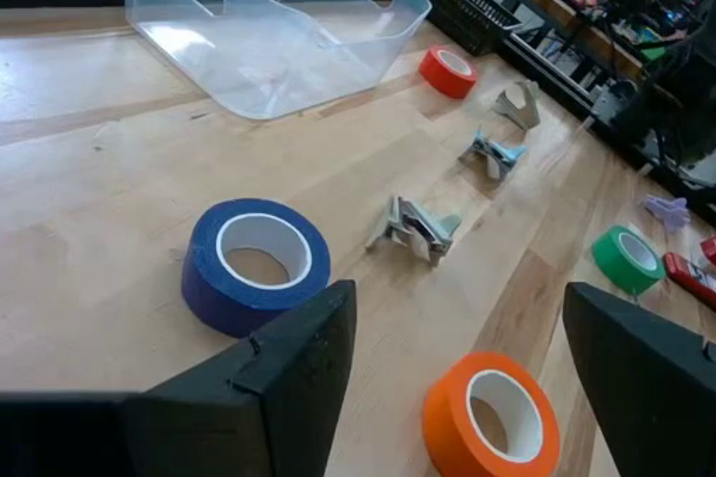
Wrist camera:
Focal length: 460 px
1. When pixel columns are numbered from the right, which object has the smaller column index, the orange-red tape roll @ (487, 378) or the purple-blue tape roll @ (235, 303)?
the orange-red tape roll
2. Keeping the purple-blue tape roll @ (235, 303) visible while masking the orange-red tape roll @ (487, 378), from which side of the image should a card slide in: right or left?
right
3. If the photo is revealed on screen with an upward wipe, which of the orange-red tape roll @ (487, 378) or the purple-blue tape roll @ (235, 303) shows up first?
the orange-red tape roll
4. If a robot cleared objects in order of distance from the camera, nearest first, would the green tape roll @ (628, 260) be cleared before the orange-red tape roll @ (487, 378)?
no
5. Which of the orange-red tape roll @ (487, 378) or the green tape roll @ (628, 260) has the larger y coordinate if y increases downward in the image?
the orange-red tape roll
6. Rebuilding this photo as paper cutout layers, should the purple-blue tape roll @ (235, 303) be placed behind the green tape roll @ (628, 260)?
no
